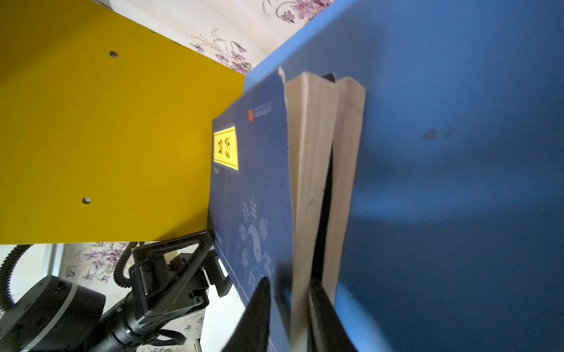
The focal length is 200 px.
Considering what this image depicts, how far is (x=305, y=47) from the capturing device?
156mm

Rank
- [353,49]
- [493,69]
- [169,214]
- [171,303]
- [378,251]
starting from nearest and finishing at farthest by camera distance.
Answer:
[493,69], [378,251], [353,49], [171,303], [169,214]

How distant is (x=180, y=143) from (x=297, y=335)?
0.681 feet

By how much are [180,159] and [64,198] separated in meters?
0.096

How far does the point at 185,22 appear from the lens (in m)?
0.303

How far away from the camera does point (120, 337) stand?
221 millimetres

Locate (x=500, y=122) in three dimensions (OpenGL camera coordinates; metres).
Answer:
(0.068, 0.016, -0.063)

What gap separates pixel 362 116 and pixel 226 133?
11.2 centimetres

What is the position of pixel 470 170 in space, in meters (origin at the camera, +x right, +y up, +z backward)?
(0.063, 0.001, -0.067)

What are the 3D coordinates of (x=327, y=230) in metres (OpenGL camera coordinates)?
(0.020, -0.025, -0.093)

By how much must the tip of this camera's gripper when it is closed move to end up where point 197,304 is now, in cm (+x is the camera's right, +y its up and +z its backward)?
(-11.6, -11.1, -16.8)

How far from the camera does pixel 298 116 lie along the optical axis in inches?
2.83

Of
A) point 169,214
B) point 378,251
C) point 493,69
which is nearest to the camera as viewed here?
point 493,69

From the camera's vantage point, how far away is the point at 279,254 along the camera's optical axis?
0.085 m

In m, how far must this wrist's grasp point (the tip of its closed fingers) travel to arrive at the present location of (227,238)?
0.085

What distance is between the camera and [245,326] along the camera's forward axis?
0.064 metres

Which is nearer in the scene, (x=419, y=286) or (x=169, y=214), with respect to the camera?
(x=419, y=286)

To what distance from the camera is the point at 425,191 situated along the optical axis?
0.254 feet

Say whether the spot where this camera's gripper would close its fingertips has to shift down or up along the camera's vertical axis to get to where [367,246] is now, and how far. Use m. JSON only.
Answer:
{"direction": "up", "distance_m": 0.019}

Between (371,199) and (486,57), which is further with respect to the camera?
(371,199)

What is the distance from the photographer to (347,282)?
99 mm

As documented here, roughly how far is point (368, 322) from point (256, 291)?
0.171 ft

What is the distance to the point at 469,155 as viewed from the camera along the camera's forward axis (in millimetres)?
68

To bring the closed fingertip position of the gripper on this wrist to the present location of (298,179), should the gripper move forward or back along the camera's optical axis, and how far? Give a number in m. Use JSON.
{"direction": "back", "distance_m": 0.021}

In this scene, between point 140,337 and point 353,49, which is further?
point 140,337

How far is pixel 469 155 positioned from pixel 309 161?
5.5cm
